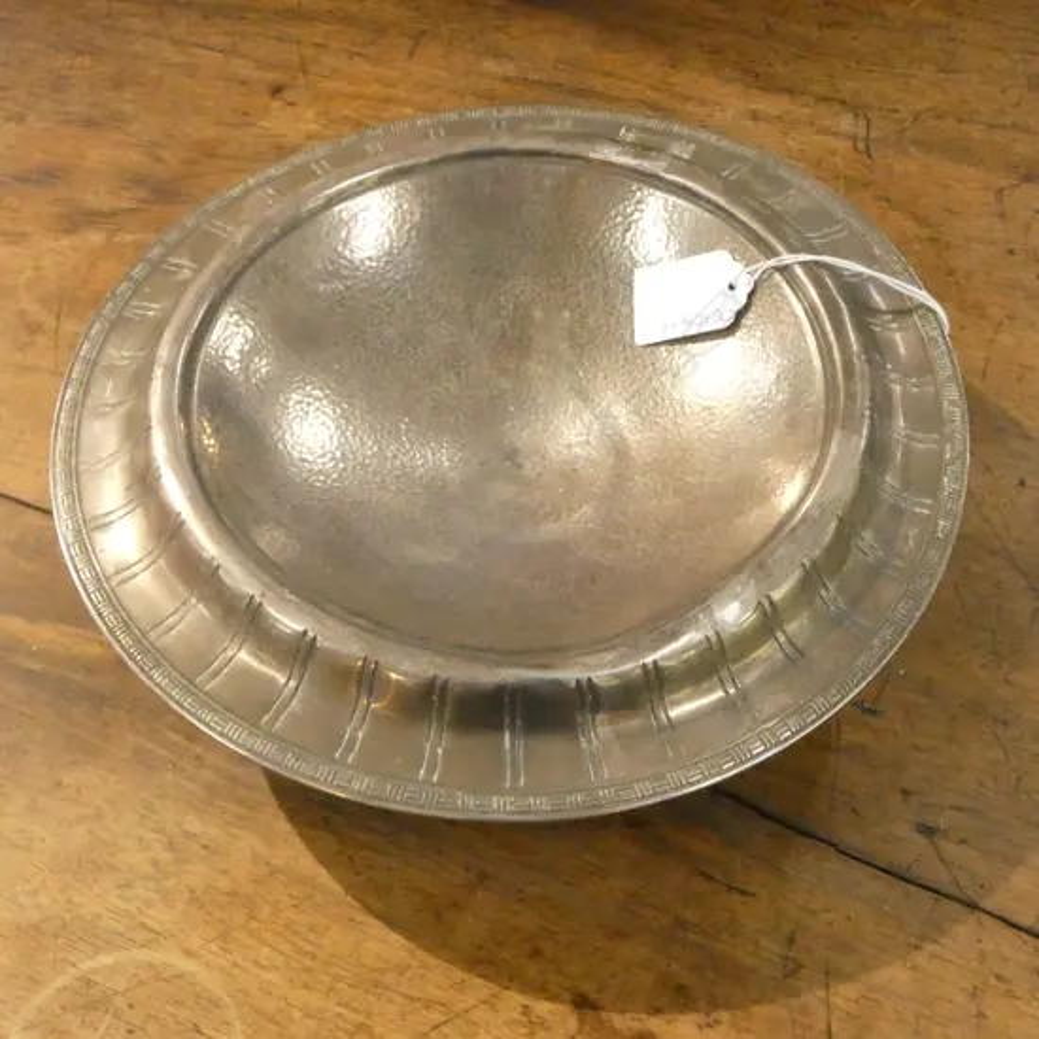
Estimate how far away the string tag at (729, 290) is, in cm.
48.2
